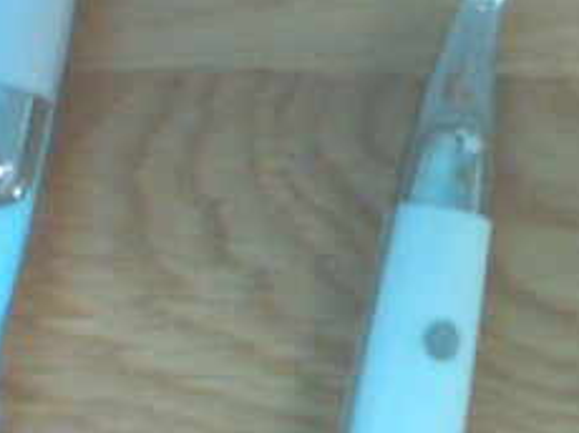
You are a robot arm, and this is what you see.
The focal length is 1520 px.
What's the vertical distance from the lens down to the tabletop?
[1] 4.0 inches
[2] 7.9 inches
2
